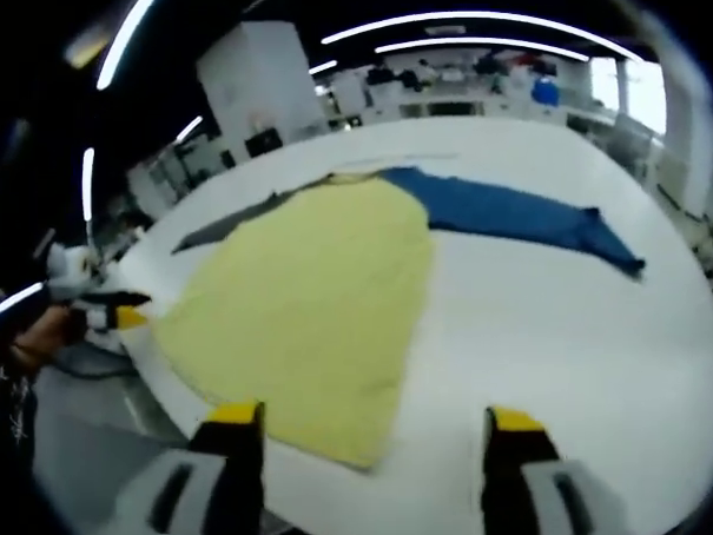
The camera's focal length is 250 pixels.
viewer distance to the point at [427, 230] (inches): 10.1
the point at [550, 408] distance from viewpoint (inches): 3.8
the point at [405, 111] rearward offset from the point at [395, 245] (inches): 75.1
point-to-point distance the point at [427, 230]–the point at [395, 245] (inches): 1.6
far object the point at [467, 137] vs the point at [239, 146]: point at [239, 146]
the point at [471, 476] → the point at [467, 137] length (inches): 27.4
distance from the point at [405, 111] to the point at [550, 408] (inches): 106.6
